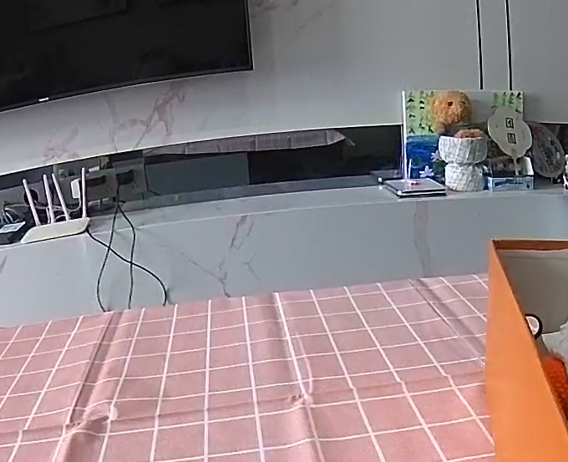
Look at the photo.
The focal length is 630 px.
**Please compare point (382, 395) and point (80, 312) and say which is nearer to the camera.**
point (382, 395)

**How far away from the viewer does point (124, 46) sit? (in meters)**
1.73 metres

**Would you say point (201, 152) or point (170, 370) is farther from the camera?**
point (201, 152)

